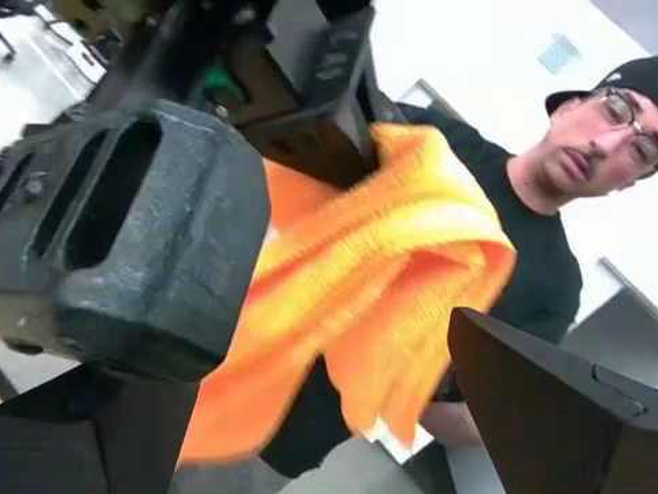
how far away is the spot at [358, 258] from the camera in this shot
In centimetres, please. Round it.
About 12 centimetres from the camera.
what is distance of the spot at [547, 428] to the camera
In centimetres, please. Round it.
Maybe 7 centimetres.
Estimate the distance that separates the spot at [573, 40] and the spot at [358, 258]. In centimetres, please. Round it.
~241 centimetres
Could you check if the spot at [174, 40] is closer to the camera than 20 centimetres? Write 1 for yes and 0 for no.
1
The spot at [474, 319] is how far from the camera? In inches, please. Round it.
4 inches, roughly.
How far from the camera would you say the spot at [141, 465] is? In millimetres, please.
Somewhere near 69 millimetres.
